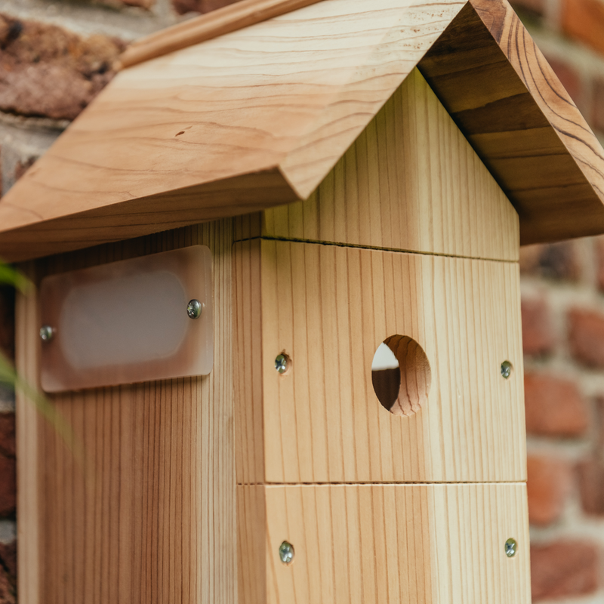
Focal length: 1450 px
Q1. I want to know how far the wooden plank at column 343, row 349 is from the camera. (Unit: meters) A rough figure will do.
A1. Looks like 0.60 m.

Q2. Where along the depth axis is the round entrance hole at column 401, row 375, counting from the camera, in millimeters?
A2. Roughly 648 mm from the viewpoint.

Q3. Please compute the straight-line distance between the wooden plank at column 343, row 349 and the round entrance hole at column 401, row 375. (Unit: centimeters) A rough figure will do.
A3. Looks like 5 cm.

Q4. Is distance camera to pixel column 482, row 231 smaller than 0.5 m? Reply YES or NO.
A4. NO

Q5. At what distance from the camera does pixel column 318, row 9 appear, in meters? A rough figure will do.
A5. About 0.62 m from the camera.

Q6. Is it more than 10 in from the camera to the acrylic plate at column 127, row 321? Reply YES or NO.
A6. YES

